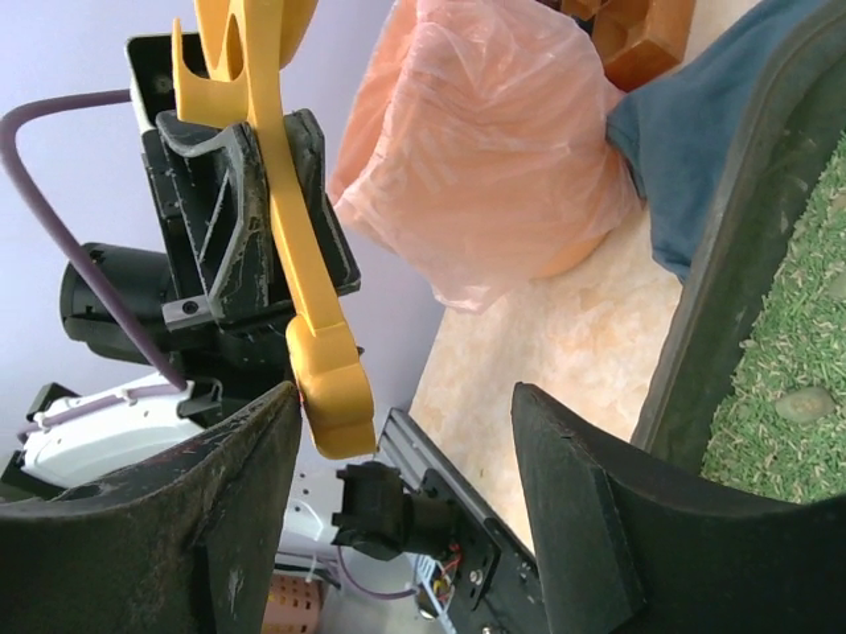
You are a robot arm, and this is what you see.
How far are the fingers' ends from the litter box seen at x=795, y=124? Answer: 29.3 centimetres
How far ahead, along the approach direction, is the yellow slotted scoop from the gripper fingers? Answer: 6.6 centimetres
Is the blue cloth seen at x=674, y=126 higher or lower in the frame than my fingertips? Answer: higher
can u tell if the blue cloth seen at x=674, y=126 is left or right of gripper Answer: right
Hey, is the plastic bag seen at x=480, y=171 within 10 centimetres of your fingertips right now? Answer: no
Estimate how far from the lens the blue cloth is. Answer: 39.6 centimetres
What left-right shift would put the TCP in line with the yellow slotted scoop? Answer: left: 4.2 centimetres
